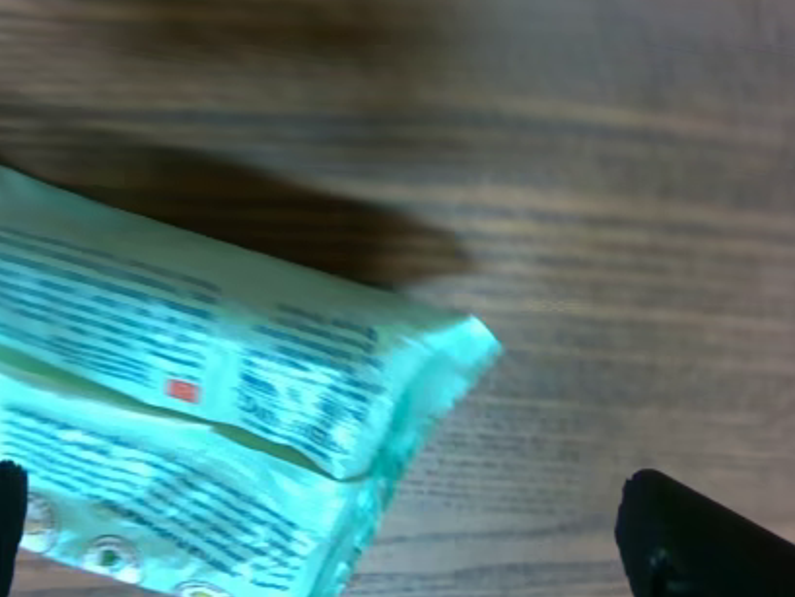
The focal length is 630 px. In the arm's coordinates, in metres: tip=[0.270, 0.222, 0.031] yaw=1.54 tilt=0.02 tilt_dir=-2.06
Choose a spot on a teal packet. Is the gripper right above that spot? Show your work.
Teal packet: pixel (210, 387)
Spot straight below the gripper: (325, 449)
Offset right in the picture ≈ -0.019 m
Offset up in the picture ≈ 0.008 m
Picture right, in the arm's axes = (cos(yaw), sin(yaw)) = (cos(1.54), sin(1.54)) = (0.031, 1.000)
Picture up, in the arm's axes = (-sin(yaw), cos(yaw)) = (-1.000, 0.031)
Move = offset right · picture right + offset up · picture up = -0.019 · (0.031, 1.000) + 0.008 · (-1.000, 0.031) = (-0.009, -0.019) m
Goal = tip + move = (0.270, 0.222) + (-0.009, -0.019) = (0.261, 0.203) m
Length of the move = √((-0.009)² + (-0.019)²) = 0.021 m
Lined up (within 0.02 m)? 0.021 ≥ 0.02, so no
